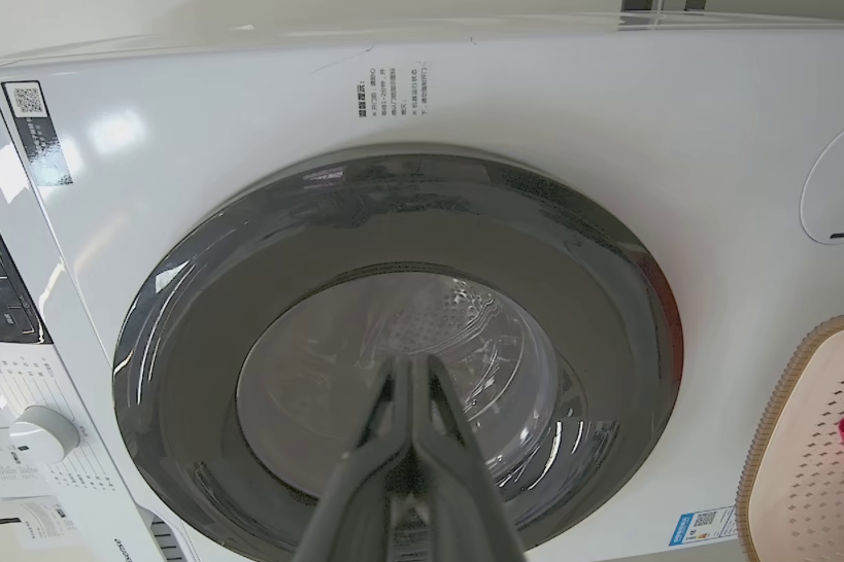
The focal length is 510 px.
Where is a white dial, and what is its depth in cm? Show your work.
Pixel: (42, 431)
Edges: (21, 415), (66, 453)
Span in pixels = √((66 - 21)² + (453 - 415)²) = 59 px
Real span ≈ 5.4 cm
Distance = focal length × real span / span in pixels = 510 × 5.4 / 59 = 46.7 cm
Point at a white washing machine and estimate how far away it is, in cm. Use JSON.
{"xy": [569, 200], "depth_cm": 35.6}
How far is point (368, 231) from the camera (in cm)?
35.7
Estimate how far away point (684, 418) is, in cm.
53.7
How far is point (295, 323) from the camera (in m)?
0.440
